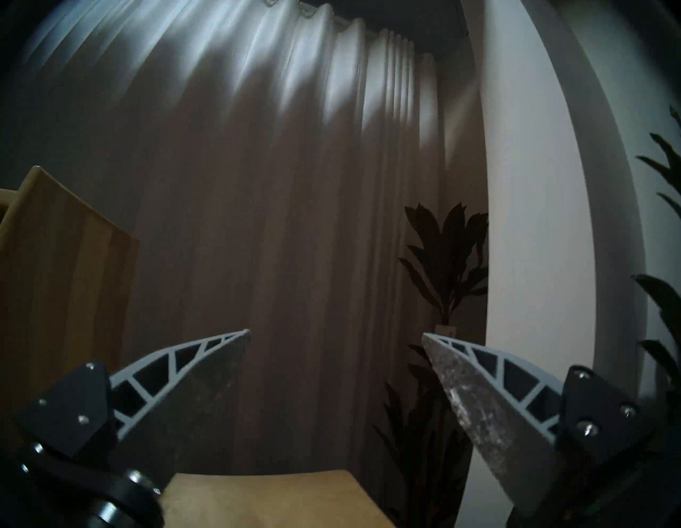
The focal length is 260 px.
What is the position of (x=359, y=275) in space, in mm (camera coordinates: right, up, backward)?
(101, -58, -1132)

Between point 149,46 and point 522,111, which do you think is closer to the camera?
point 522,111

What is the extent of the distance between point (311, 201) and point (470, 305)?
2.571 ft

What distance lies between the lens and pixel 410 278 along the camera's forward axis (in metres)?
1.261

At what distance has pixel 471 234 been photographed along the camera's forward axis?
1.003m

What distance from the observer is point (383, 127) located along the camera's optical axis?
1304 millimetres

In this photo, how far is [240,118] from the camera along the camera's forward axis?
3.467 ft

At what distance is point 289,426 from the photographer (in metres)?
0.914

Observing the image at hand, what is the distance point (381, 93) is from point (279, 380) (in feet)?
4.864

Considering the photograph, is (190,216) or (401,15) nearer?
(190,216)

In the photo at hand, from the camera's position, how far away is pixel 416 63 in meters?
1.576

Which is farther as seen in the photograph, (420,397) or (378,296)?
(378,296)

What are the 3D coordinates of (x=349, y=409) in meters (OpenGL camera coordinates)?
(0.051, -0.602, -1.011)

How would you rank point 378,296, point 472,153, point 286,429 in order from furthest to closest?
point 472,153
point 378,296
point 286,429

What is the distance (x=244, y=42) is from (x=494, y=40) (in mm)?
1161

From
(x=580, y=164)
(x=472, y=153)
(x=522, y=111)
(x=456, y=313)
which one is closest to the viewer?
(x=580, y=164)

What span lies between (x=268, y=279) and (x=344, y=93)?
3.357ft

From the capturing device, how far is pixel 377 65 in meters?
1.376

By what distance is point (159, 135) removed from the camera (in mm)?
915

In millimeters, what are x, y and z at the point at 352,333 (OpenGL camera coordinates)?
(67, -302, -1078)

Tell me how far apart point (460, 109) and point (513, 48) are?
1043mm

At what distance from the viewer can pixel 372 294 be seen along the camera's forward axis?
45.58 inches

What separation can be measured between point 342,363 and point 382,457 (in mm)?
506
